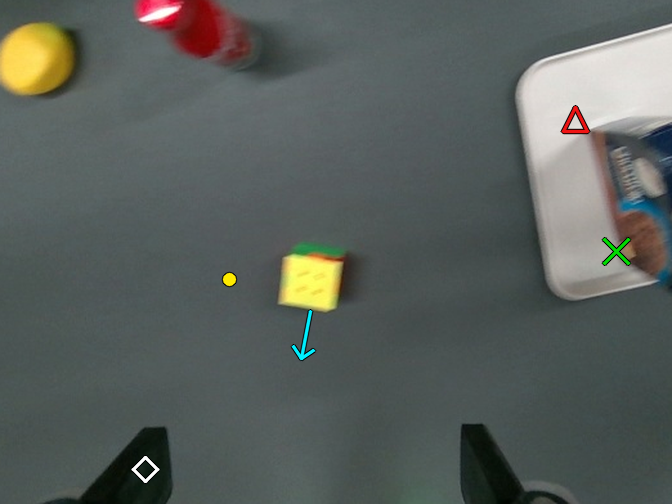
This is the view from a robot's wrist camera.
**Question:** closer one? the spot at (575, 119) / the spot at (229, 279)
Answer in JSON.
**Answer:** {"answer": "spot at (575, 119)"}

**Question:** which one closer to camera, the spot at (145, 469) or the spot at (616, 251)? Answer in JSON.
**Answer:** {"answer": "spot at (145, 469)"}

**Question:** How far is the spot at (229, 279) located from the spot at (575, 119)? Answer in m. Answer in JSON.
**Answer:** {"answer_m": 0.387}

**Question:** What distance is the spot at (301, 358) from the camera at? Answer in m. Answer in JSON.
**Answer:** {"answer_m": 0.571}

